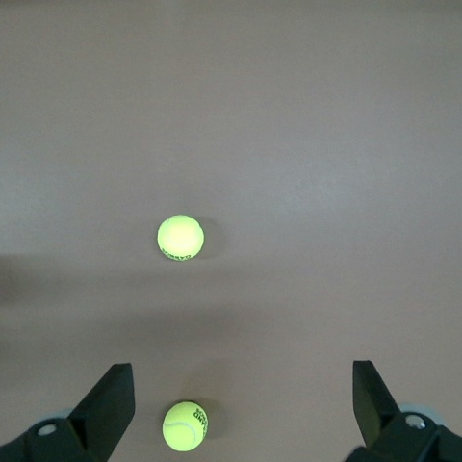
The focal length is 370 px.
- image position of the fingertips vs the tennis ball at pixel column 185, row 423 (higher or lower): higher
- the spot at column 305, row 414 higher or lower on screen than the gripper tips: lower
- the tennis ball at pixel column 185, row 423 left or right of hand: left
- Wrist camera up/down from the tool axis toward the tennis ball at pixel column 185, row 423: down
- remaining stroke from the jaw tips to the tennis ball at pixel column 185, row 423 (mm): 348
